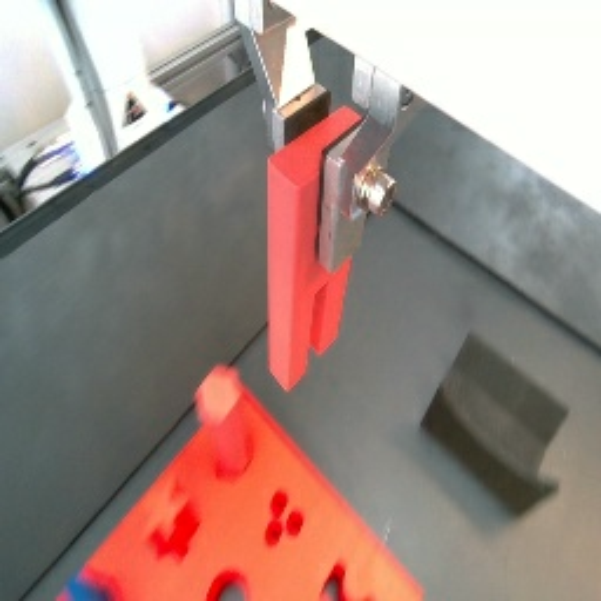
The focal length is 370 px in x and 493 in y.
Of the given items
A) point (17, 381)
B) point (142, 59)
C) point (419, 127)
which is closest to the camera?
point (17, 381)

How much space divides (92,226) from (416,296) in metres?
0.414

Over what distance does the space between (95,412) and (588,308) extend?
1.993 ft

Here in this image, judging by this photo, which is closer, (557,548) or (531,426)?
(557,548)

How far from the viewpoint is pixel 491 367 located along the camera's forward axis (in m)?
0.440

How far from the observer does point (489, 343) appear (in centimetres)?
48.7

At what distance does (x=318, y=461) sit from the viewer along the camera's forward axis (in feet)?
1.358

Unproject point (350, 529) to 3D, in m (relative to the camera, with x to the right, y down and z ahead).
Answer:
(0.053, 0.155, 0.334)

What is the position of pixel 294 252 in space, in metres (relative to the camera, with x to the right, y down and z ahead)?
(0.000, -0.013, 0.128)

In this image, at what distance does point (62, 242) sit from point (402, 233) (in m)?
0.461

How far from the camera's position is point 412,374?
18.33 inches

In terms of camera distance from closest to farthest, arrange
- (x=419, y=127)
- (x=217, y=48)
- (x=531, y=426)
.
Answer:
(x=531, y=426) → (x=419, y=127) → (x=217, y=48)

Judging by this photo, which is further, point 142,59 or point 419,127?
point 419,127

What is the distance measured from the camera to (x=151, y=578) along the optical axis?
0.315 metres

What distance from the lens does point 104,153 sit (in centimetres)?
52.3

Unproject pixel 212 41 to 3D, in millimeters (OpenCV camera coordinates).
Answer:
(-206, -500, 928)

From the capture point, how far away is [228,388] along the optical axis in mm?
288

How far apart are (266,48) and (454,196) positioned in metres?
0.516

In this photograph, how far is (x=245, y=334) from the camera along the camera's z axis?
1.558 ft

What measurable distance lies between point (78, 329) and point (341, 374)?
298 millimetres

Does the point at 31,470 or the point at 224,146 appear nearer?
the point at 31,470

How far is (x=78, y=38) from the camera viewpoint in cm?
45.6

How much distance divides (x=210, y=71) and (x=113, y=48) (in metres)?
0.583
